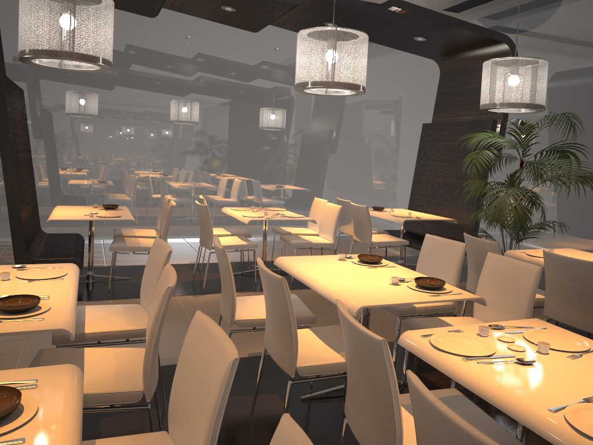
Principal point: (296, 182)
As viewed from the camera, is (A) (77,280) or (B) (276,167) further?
(B) (276,167)

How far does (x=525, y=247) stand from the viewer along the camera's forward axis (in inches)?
293

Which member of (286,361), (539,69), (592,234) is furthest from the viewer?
(592,234)

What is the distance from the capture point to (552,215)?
702 centimetres

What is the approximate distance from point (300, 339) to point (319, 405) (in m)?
0.54

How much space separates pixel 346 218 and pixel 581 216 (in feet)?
9.95

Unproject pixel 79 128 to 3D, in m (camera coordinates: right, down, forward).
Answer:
(-3.08, -0.76, 7.26)

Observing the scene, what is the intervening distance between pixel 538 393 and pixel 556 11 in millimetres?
6850

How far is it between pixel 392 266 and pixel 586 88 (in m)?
4.84

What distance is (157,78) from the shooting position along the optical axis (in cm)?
761

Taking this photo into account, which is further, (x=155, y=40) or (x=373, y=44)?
(x=373, y=44)

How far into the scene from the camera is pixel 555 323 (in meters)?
3.81

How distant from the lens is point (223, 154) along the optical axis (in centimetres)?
806

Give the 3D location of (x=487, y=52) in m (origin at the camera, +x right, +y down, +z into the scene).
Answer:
(2.46, -1.67, 6.60)

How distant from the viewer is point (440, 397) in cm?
206

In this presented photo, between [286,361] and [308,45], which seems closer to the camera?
[286,361]

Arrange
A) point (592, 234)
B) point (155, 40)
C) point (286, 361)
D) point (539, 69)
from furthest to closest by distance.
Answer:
point (155, 40), point (592, 234), point (539, 69), point (286, 361)

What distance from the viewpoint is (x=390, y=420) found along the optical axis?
5.30 feet

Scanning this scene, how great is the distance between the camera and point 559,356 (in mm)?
1903

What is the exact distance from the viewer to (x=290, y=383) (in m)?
2.33

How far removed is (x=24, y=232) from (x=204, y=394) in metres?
3.66

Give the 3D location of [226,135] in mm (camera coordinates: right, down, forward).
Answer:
(-1099, -738, 8064)

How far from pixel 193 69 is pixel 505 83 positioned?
4.61 meters
